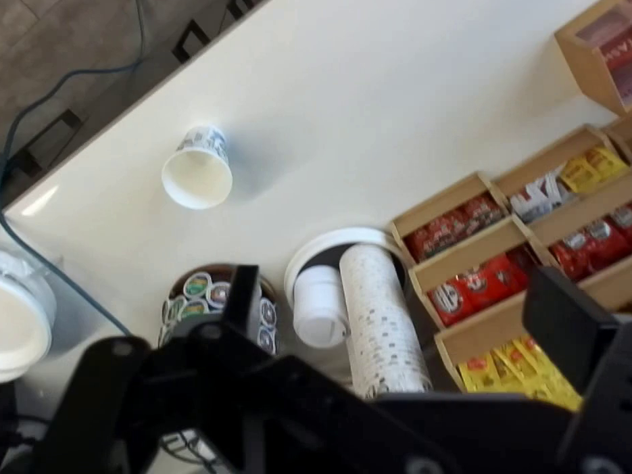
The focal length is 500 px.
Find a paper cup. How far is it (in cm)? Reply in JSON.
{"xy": [197, 172], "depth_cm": 67.2}
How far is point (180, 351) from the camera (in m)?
0.115
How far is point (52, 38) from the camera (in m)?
1.426
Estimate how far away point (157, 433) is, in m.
0.114
